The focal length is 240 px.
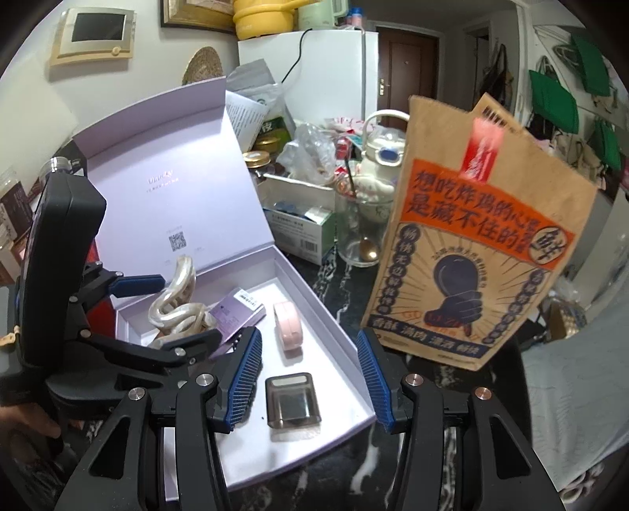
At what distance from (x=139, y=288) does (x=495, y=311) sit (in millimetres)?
308

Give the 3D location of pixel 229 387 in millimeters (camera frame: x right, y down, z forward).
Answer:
(-28, 42, 74)

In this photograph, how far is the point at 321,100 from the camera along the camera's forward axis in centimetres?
71.1

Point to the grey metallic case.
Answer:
(293,401)

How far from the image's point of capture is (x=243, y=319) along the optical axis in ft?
0.85

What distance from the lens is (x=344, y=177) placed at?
32.3cm

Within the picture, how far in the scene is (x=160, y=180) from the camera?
0.25 metres

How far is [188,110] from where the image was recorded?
0.25 m

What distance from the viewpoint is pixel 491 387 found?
0.636 ft

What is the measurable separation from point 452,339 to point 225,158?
0.33 metres

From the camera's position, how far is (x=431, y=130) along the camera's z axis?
0.11 metres

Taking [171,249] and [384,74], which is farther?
[384,74]

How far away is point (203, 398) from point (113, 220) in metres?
0.28

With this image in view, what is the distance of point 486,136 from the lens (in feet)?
0.30

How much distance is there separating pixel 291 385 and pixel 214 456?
14.9 centimetres

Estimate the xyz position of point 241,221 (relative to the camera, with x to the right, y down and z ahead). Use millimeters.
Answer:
(-82, -57, 280)

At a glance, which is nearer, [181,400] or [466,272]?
[181,400]

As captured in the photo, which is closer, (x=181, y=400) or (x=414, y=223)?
(x=181, y=400)
